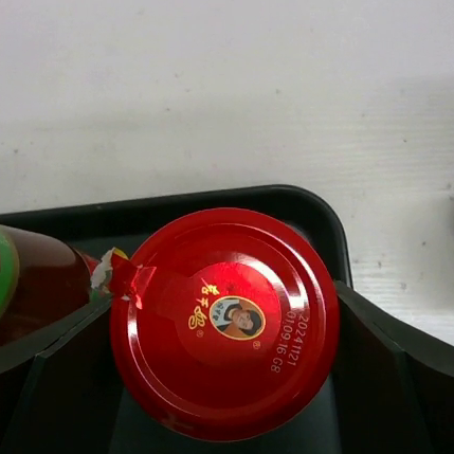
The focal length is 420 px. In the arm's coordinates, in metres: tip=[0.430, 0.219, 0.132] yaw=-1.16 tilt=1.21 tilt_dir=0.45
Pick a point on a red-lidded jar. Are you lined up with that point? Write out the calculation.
Red-lidded jar: pixel (224, 330)
Spot straight below the gripper: (230, 293)
Gap right in the image ≈ 0.004 m
Gap up in the image ≈ -0.017 m
Image right, in the arm's axes = (cos(yaw), sin(yaw)) = (cos(-1.16), sin(-1.16)) = (0.399, -0.917)
Image up, in the arm's axes = (-sin(yaw), cos(yaw)) = (0.917, 0.399)
Move = gap right * image right + gap up * image up = 0.004 * (0.399, -0.917) + (-0.017) * (0.917, 0.399) = (-0.014, -0.010) m
Goal = tip + move = (0.430, 0.219) + (-0.014, -0.010) = (0.416, 0.209) m
Distance to move = sqrt((-0.014)^2 + (-0.010)^2) = 0.017 m
Lined up (within 0.02 m)? 0.017 < 0.02, so yes
